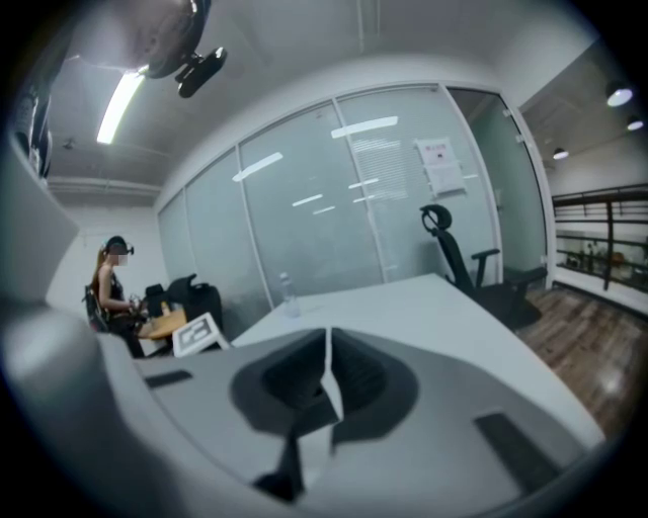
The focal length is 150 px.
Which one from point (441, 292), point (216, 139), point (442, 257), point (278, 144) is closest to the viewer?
point (441, 292)

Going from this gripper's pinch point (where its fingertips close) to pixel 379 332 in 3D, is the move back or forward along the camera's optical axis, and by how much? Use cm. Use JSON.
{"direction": "forward", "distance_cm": 35.8}

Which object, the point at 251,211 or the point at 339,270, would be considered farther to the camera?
the point at 251,211

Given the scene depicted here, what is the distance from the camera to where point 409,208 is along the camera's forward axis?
1.05 m

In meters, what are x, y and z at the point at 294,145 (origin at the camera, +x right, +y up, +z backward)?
(-0.306, 1.015, -1.181)

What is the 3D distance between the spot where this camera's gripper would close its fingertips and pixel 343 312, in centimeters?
61.7

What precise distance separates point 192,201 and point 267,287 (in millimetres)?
1601

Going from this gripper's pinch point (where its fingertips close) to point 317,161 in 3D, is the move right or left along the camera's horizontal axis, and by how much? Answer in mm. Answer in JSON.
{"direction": "left", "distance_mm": 82}

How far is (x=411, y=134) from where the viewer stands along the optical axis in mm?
954

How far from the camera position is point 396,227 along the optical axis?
1096 millimetres

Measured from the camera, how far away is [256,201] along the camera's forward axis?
1.34 meters

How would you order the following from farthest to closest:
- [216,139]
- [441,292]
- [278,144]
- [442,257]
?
[216,139]
[278,144]
[442,257]
[441,292]

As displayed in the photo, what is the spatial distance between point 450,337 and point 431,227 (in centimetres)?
93.7

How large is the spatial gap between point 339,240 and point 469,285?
90.9cm

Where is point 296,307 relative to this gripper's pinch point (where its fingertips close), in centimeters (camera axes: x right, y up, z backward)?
(-15.4, -20.1, -63.7)

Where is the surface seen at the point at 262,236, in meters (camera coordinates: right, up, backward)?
(-0.615, 0.198, -1.366)

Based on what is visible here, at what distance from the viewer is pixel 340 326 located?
572mm

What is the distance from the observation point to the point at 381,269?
45.68 inches

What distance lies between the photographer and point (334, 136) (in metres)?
1.09

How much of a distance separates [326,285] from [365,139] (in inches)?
50.21

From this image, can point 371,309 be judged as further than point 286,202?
No

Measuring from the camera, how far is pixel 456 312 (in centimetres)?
41.0

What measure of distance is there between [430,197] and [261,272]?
1.62 metres

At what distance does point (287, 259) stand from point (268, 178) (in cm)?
78.0

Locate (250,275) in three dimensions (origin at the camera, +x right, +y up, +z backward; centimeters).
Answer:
(-79.4, -19.1, -145.9)

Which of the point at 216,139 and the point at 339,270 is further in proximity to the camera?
the point at 216,139

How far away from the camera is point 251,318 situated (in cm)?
154.5
